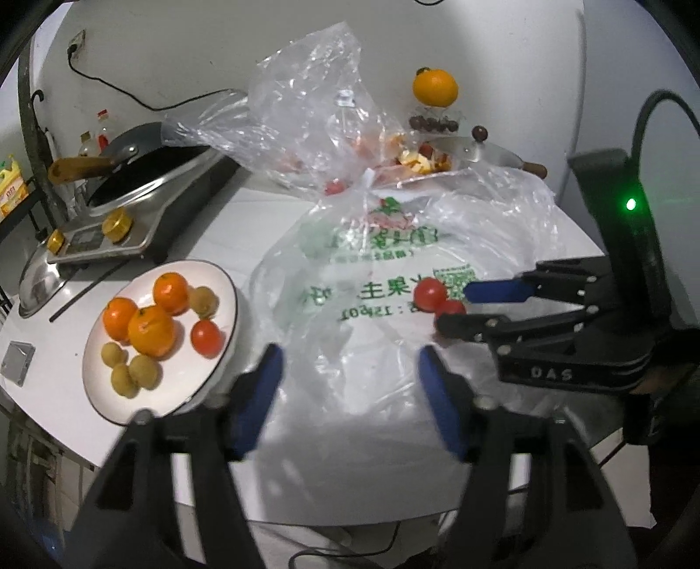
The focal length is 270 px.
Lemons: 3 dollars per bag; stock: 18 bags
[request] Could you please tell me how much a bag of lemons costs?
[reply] A bag of lemons costs 3 dollars.
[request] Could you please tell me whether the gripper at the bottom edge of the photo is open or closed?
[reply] The gripper is open, with a wide gap between its two fingers.
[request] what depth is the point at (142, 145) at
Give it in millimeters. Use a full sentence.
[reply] From the viewpoint of this photo, the point at (142, 145) is 333 mm away.
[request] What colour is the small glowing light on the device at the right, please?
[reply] Bright green
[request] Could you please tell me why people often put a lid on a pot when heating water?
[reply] A lid keeps the heat in, so the water boils sooner.
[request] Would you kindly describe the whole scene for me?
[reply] A table against a pale wall holds a plate of assorted fruit, a large clear plastic bag with printing on it, and a stove with a pan on top. A black gripper device reaches in from the right, and the blurred fingers of another gripper appear at the bottom. More fruit can be seen towards the back of the table.
